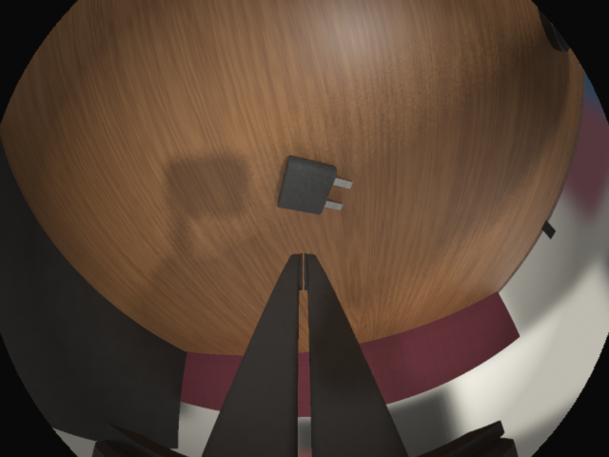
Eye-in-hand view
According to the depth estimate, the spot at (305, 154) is 15 centimetres from the camera.
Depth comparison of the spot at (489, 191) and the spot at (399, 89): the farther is the spot at (489, 191).
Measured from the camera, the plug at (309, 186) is 15 centimetres away.
